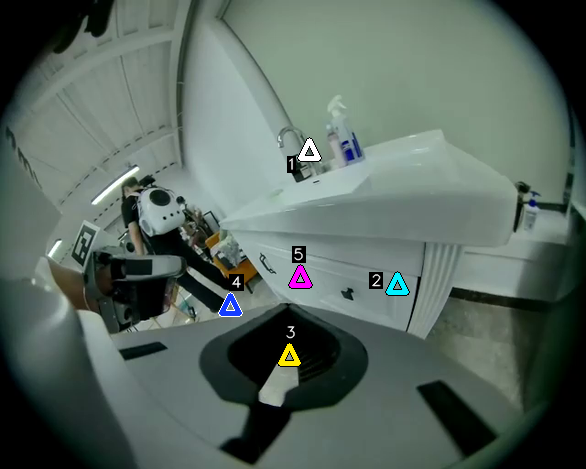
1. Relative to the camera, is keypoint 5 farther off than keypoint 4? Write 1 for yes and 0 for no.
0
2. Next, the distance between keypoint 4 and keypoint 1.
154.1cm
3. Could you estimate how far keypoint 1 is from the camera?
55.5cm
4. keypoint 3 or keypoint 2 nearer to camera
Keypoint 2
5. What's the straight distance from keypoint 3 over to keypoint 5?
60.4cm
